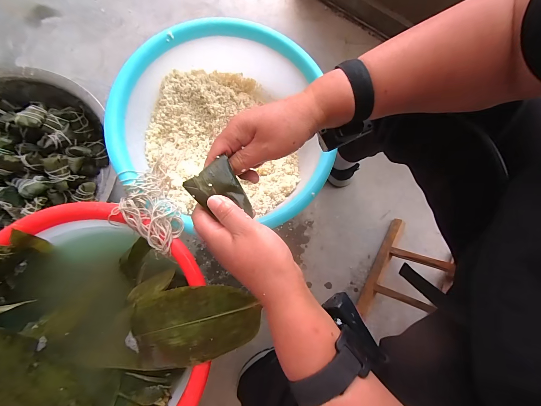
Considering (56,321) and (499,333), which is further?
(56,321)

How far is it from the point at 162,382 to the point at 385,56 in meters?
0.529

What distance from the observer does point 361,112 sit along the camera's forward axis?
0.927 feet

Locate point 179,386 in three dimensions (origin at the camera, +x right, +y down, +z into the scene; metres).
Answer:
(-0.141, 0.286, 0.394)

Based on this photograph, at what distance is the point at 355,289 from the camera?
74.5 centimetres

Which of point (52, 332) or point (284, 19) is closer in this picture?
point (52, 332)

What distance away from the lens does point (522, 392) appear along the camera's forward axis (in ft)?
0.606

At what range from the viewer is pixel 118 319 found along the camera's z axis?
405 mm

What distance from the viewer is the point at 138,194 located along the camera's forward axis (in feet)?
1.229

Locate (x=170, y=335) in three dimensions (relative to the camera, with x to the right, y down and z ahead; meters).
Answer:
(-0.142, 0.188, 0.358)

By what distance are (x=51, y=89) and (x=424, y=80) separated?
828mm

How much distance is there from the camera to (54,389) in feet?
1.265

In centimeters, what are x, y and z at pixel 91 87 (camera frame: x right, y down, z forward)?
(-54.4, -35.1, 76.9)

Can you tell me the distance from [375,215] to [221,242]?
0.673 m

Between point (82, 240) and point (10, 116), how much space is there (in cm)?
45.6

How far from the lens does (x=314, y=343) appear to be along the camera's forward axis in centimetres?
21.0

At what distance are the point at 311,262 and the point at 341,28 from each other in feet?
2.488

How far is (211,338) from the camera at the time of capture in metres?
0.333

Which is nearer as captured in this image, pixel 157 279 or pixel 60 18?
pixel 157 279

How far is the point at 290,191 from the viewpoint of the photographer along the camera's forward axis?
0.451 meters

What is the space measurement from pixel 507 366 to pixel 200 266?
0.331 meters

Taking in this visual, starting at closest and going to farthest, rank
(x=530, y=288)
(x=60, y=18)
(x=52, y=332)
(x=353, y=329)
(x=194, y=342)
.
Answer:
(x=530, y=288)
(x=353, y=329)
(x=194, y=342)
(x=52, y=332)
(x=60, y=18)

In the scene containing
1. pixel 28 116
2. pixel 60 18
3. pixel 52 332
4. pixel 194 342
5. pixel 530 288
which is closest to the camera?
pixel 530 288
